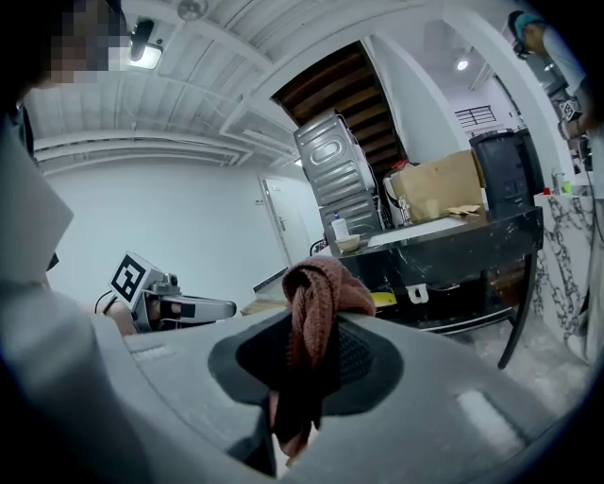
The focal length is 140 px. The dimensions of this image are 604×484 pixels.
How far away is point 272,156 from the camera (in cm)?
279.6

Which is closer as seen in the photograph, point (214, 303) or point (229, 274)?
point (214, 303)

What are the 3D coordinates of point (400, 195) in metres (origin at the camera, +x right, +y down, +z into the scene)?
(0.695, -0.312, 0.899)

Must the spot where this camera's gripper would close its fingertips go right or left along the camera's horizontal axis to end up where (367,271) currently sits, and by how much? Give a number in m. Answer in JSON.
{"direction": "right", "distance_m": 0.241}

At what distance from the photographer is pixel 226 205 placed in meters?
2.14

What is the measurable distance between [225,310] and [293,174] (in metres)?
4.07

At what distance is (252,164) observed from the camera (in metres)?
2.73

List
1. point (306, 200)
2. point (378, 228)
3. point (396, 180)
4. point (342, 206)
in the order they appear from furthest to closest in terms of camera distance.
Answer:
point (306, 200) → point (342, 206) → point (378, 228) → point (396, 180)

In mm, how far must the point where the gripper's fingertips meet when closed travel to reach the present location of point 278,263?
2761

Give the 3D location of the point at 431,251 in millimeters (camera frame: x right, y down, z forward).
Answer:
(411, 44, 371)

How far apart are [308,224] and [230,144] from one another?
101.60 inches

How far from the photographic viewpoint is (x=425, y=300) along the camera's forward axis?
0.66 meters

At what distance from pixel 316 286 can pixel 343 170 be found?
4.204ft

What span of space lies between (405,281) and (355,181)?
95.1cm

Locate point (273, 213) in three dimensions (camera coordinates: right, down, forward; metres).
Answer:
(-0.663, -0.529, 2.936)

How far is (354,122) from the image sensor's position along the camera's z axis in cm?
168.7

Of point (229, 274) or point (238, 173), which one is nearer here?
point (229, 274)

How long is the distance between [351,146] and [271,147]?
1.85 meters

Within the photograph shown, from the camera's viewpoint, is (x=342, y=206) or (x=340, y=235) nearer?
(x=340, y=235)

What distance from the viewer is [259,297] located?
2161mm

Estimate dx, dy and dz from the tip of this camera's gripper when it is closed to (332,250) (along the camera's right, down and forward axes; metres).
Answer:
(0.158, 0.010, 0.651)

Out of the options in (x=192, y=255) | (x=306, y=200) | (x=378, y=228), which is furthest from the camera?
(x=306, y=200)

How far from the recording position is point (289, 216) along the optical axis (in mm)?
3310

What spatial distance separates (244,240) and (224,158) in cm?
148.9

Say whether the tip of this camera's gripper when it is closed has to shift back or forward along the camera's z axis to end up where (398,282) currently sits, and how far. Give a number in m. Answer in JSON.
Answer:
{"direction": "forward", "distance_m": 0.337}

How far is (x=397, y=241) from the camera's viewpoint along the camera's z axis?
49.3cm

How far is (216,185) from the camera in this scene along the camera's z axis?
2047 mm
